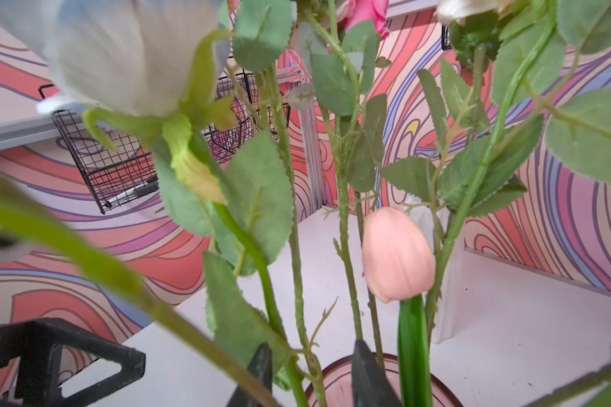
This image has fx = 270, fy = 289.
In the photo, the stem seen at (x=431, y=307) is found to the right of the gripper.
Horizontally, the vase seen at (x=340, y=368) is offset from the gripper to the right.
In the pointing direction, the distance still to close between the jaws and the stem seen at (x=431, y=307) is 4.0 cm.
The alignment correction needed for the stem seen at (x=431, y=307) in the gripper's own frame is 6.7 cm to the right and 2.2 cm down.
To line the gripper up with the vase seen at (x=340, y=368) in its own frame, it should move 2.3 cm to the right and 8.3 cm down.
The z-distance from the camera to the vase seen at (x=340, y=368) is 17.6 cm.
